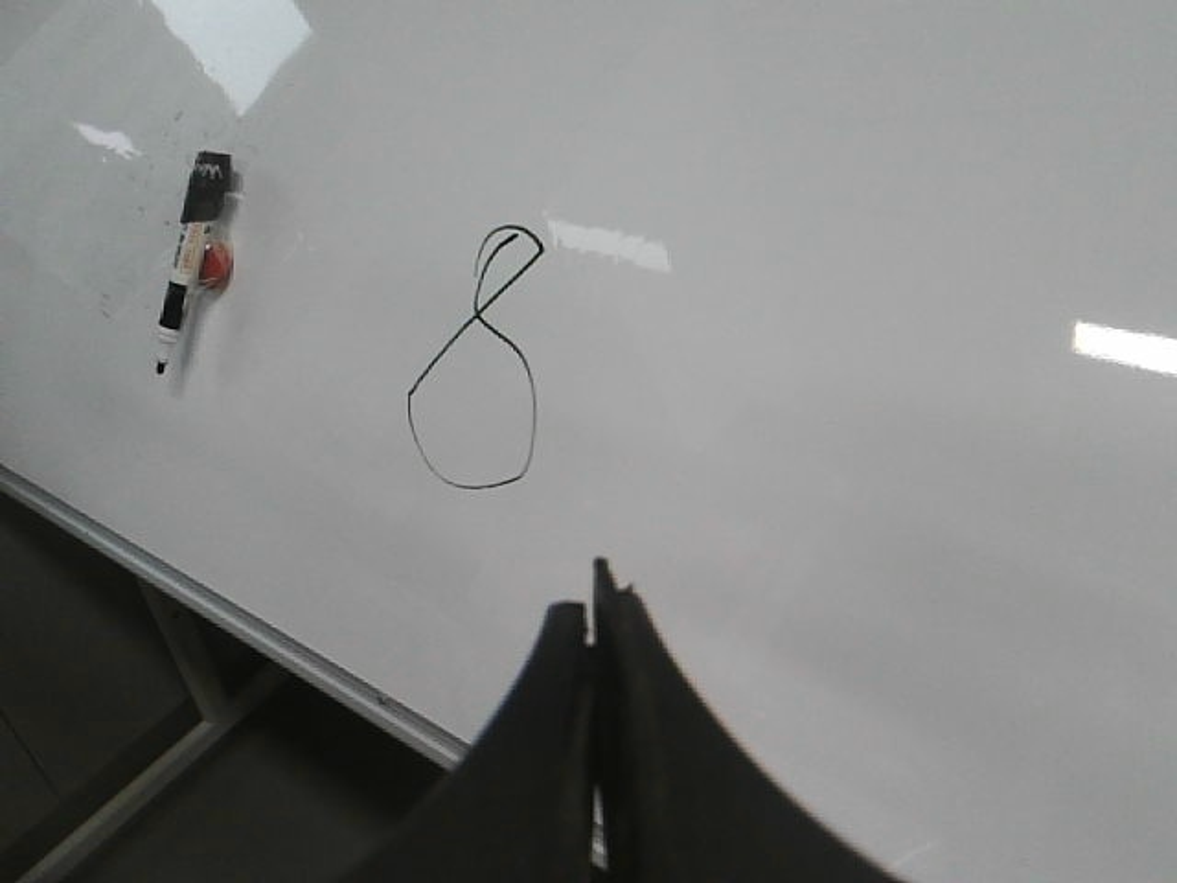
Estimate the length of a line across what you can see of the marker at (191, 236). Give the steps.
Real size ≈ 12.1 cm
Edges: (158, 335), (219, 153)
Size in pixels = √((219 − 158)² + (335 − 153)²) = 192 px
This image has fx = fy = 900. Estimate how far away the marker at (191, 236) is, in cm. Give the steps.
Depth = focal length × real size / size in pixels = 900 × 12.1 / 192 = 56.7 cm
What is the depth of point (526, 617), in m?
0.453
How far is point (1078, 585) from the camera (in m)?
0.315
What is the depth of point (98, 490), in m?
0.638
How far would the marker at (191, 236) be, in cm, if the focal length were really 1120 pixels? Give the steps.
Depth = focal length × real size / size in pixels = 1120 × 12.1 / 192 = 70.6 cm
